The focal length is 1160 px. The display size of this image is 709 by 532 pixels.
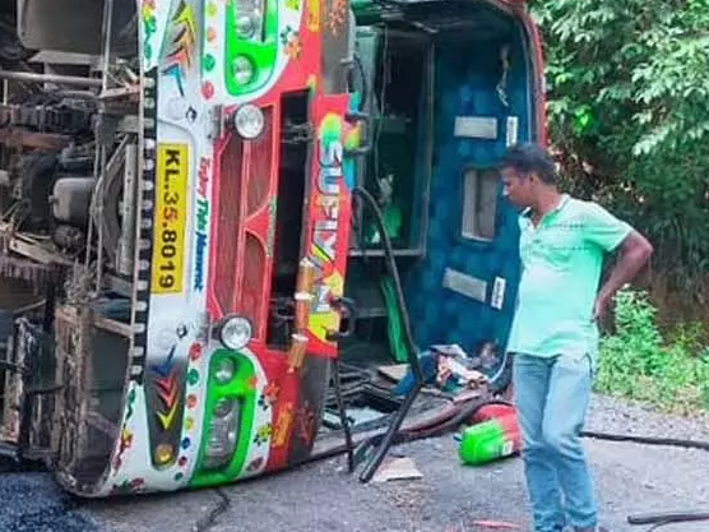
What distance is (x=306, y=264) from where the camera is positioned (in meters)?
4.49

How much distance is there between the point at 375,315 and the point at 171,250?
2.41 meters

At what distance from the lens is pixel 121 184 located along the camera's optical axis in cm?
452

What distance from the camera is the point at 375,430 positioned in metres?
5.35

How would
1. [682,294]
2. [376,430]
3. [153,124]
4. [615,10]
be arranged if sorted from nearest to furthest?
[153,124] → [376,430] → [615,10] → [682,294]

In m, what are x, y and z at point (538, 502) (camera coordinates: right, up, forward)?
(0.62, -0.80, 4.08)

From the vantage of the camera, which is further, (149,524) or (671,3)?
(671,3)

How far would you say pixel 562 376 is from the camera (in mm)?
3961

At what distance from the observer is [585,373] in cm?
397

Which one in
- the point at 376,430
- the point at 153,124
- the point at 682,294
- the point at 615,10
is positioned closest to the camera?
the point at 153,124

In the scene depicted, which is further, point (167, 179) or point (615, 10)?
point (615, 10)

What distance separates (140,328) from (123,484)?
62 cm

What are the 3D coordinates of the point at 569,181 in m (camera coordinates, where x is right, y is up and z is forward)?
(1.80, 0.71, 9.99)

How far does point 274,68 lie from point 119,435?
1474 mm

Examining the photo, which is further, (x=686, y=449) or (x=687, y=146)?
(x=687, y=146)

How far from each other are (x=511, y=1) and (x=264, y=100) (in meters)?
1.74

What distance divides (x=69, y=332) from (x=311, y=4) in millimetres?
1583

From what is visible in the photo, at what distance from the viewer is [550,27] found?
8570 millimetres

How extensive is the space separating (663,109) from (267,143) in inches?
193

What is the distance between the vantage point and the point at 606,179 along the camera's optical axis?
10.0 meters

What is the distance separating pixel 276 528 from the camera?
4315mm

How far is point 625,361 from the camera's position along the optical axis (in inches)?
299

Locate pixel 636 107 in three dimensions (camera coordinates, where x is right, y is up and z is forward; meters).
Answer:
(2.12, 1.20, 8.98)
